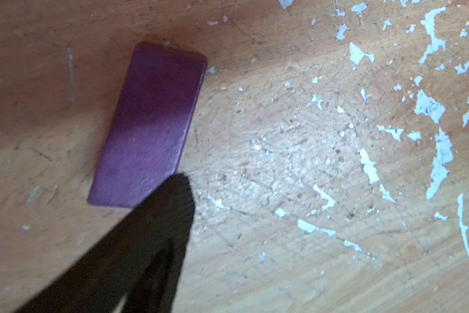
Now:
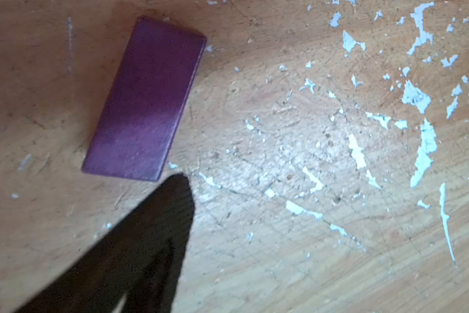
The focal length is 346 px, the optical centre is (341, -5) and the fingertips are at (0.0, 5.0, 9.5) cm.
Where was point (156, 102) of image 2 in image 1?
[159, 129]
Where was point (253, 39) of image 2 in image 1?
[256, 58]
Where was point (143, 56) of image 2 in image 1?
[144, 83]
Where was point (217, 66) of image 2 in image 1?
[221, 87]
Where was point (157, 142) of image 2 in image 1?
[161, 171]
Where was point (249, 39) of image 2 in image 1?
[253, 58]
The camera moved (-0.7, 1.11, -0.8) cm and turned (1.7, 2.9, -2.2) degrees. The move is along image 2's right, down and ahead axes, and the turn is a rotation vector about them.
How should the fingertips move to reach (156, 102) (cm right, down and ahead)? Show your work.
In image 1: (159, 129)
Lens distortion: small
With the camera's turn undone = (159, 129) rotated by (-1.7, -2.9, 2.2) degrees = (128, 137)
Shift in y = 137 - 102 = 35 px
Pixels from centre = 137 - (-5) = 142 px
Depth = (focal length * move down - pixels from centre * move ahead) / shift = (346 * 1.11 - 142 * (-0.8)) / 35 = (384.06 - (-113.6)) / 35 = 497.66 / 35 = 14.2 cm
Right of the camera ~ -7.6 cm
Down from the camera ~ 4.1 cm
From the fingertips = (right, down, depth) - fingertips = (-7.6, 4.1, 14.2) - (0.0, 5.0, 9.5) = (-7.6, -0.9, 4.7) cm
Would the fingertips close on that exact spot? no
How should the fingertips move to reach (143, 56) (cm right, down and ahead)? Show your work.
In image 1: (144, 83)
Lens distortion: small
With the camera's turn undone = (144, 83) rotated by (-1.7, -2.9, 2.2) degrees = (115, 89)
Shift in y = 89 - 56 = 33 px
Pixels from centre = 89 - (-5) = 94 px
Depth = (focal length * move down - pixels from centre * move ahead) / shift = (346 * 1.11 - 94 * (-0.8)) / 33 = (384.06 - (-75.2)) / 33 = 459.26 / 33 = 13.9 cm
Right of the camera ~ -8.0 cm
Down from the camera ~ 2.3 cm
From the fingertips = (right, down, depth) - fingertips = (-8.0, 2.3, 13.9) - (0.0, 5.0, 9.5) = (-8.0, -2.7, 4.4) cm
Would the fingertips close on that exact spot? no
